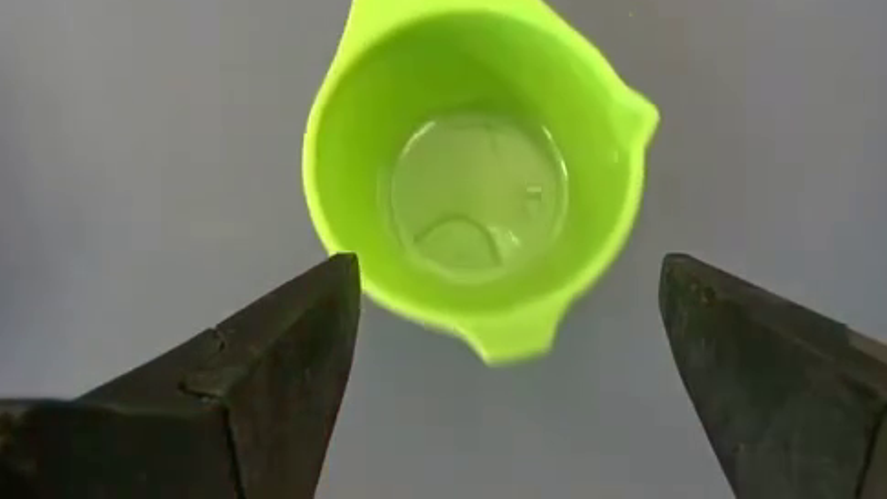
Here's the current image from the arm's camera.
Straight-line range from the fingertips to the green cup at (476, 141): 7.6 centimetres.
